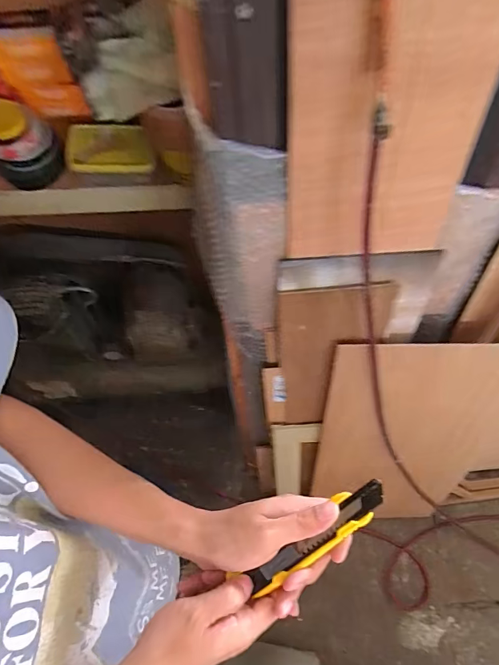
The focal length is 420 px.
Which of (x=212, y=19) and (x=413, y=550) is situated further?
(x=413, y=550)

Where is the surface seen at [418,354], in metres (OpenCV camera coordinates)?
(0.306, 0.050, 0.741)

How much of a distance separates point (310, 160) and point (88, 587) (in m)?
0.520

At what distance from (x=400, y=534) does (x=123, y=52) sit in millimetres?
1318

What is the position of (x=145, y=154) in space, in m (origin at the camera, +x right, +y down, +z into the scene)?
(-0.150, -0.243, 0.762)

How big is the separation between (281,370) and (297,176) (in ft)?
1.172

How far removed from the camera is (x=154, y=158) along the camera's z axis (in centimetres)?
76.3

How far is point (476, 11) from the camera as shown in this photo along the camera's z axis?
1.512ft

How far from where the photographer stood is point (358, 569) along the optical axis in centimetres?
118.1

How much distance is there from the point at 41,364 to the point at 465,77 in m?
1.115

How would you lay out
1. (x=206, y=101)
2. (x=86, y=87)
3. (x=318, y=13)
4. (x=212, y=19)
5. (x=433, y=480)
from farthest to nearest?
(x=433, y=480), (x=86, y=87), (x=206, y=101), (x=212, y=19), (x=318, y=13)

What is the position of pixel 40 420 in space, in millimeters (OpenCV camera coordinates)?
(-188, 88, 392)

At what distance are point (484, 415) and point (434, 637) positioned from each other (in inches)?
31.14

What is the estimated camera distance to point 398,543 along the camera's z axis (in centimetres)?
120.9

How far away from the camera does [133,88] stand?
0.678 meters

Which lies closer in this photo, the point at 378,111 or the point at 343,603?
the point at 378,111

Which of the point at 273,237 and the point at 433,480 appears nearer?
the point at 273,237

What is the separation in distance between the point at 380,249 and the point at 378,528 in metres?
0.987

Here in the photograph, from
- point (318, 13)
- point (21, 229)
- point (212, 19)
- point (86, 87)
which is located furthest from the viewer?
point (21, 229)

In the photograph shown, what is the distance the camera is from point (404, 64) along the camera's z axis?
1.619 feet

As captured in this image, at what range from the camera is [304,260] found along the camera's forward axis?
0.652 meters

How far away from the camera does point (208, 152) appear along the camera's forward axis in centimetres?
56.5

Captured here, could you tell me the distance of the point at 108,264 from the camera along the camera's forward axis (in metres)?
1.163
